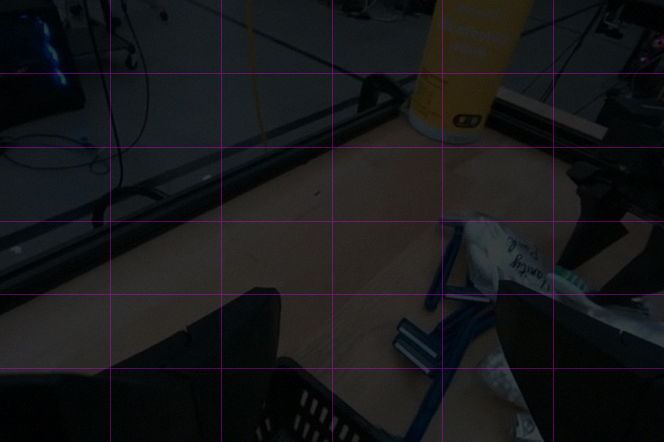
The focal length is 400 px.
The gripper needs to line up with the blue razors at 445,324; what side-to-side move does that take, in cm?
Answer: Maybe 6.2 cm to the right.
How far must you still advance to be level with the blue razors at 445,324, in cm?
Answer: Estimated 16.1 cm.
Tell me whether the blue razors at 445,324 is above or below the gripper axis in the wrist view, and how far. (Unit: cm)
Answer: Move 11.8 cm down.
